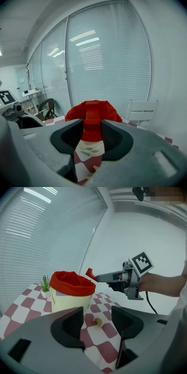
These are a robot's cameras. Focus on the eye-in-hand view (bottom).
Operator: nearer the camera? the surface at (145, 289) or the surface at (47, 277)
Robot: surface at (145, 289)
Operator: Give me the range from the camera to the surface at (68, 249). In inches, please. Digits only.
Robot: 22.8
Operator: Compare the depth of the small cream arch block at (98, 322) and the surface at (58, 245). Which is farther?
Robot: surface at (58, 245)
Operator: How far off is the surface at (54, 253) from whoever took this picture? In inches, please. Digits only.
Robot: 18.9
Operator: Please report the distance between the lens and the surface at (128, 272). In inches, please. Digits only.
Robot: 5.9
Operator: Estimate the real-world distance between the surface at (58, 245) and the small cream arch block at (98, 322). In inches, please. Digits only.
Robot: 29.2
